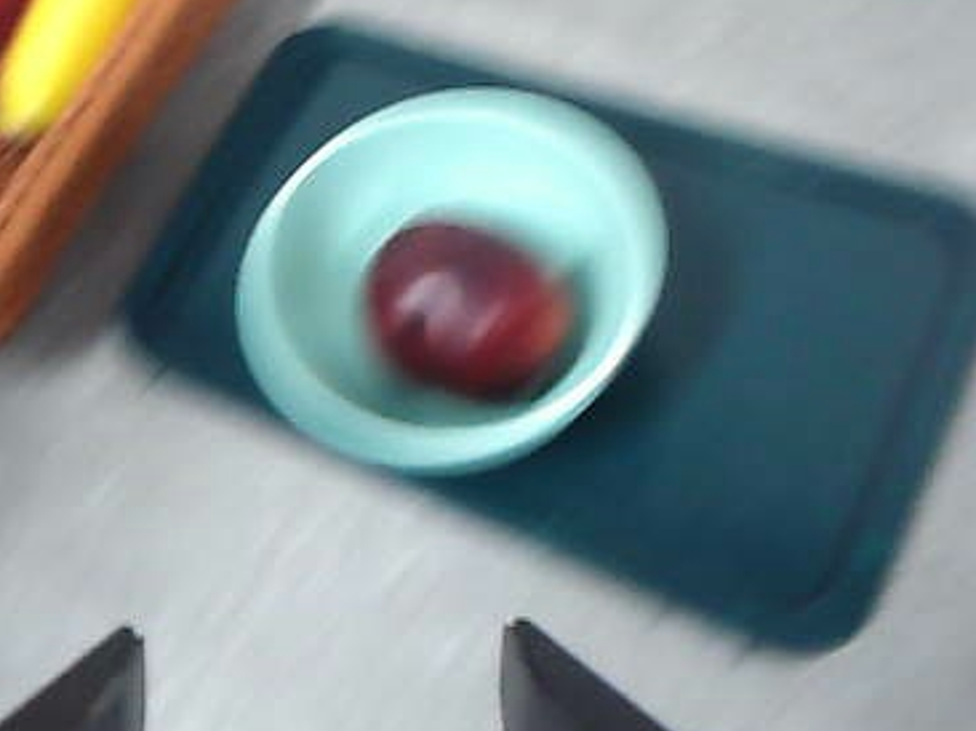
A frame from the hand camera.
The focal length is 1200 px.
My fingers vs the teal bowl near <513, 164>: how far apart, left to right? right 6.3 cm
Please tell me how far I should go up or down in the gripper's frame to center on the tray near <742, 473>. down 8.7 cm
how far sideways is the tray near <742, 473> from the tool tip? right 12.8 cm
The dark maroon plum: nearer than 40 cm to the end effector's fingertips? yes
